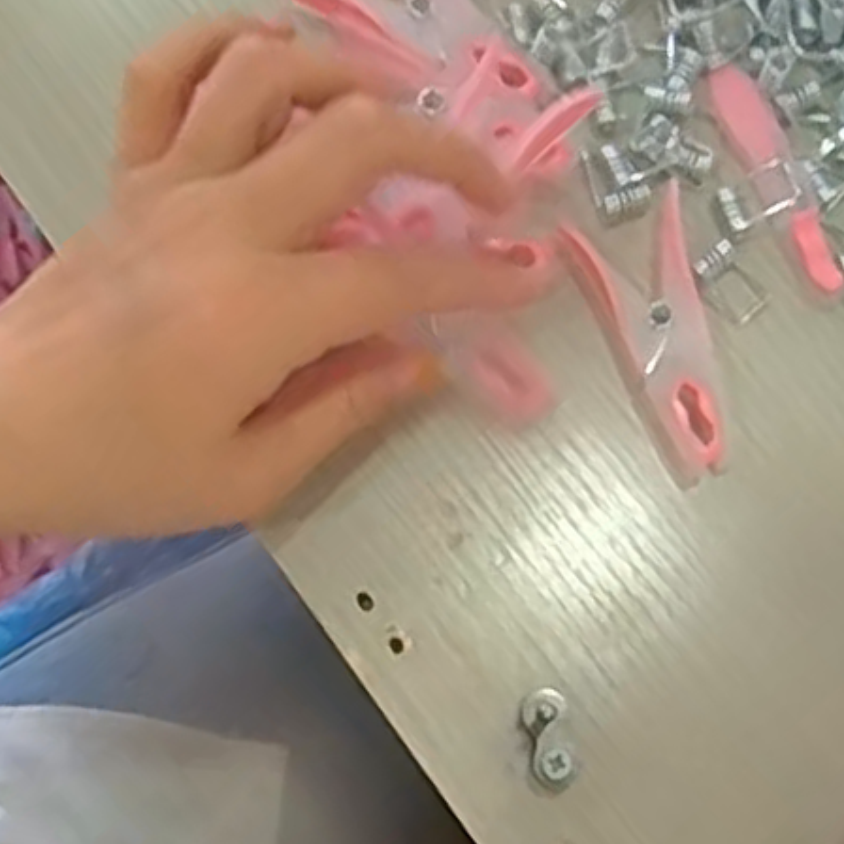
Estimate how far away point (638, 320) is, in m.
0.305
